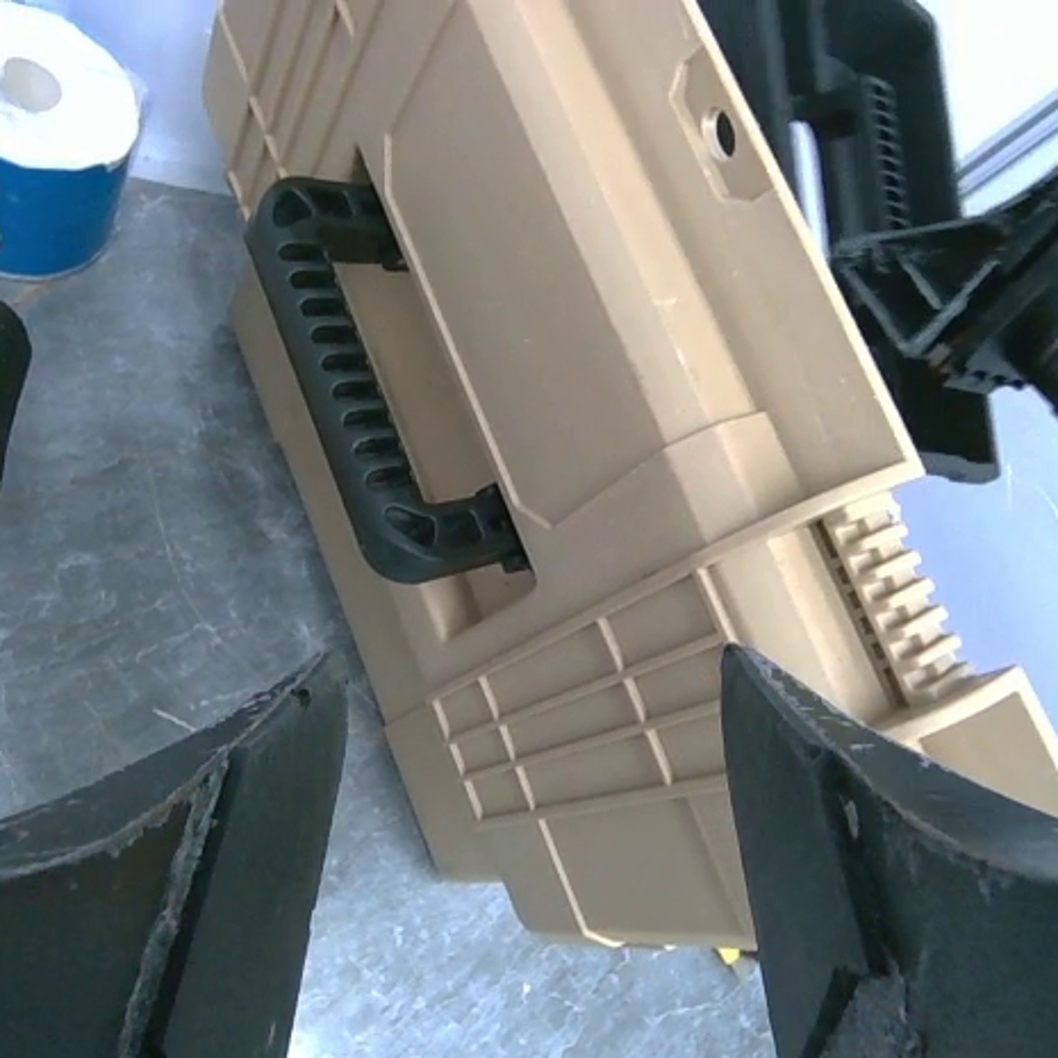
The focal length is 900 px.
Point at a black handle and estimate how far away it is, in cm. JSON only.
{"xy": [310, 226], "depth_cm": 28.6}
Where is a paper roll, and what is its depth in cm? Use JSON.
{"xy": [21, 112], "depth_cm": 46.3}
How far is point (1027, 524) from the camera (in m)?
0.892
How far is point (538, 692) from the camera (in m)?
0.302
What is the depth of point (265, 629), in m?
0.547
